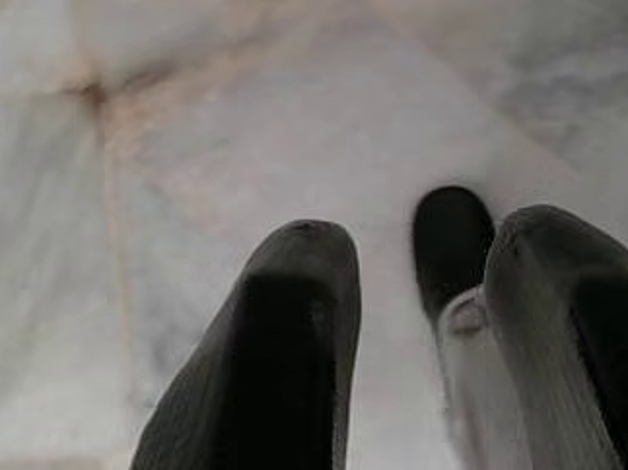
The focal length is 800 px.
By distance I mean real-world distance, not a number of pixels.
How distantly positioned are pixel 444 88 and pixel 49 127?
13.86 inches

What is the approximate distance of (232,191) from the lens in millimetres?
696

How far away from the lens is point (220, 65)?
2.277 feet

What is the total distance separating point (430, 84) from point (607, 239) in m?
0.595

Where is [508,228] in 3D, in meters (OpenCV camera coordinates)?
(0.025, -0.001, 0.102)

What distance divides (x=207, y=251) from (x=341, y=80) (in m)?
0.189

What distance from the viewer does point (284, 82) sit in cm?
68.6

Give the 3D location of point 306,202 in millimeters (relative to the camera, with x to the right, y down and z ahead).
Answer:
(-6, -28, 686)

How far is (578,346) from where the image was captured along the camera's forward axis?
6.6cm

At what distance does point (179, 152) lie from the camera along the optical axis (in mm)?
702

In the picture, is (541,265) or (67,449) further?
(67,449)

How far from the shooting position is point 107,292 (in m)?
0.716

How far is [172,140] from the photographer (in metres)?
0.703

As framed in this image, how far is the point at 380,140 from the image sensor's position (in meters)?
0.675

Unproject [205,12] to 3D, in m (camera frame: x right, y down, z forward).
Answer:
(-0.095, -0.196, 0.695)

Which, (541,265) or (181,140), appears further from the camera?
(181,140)

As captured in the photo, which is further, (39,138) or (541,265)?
(39,138)

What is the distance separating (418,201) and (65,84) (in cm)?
33.2

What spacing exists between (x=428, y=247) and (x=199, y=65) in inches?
10.10

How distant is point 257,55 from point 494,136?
21.7cm

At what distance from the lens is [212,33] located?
695 mm
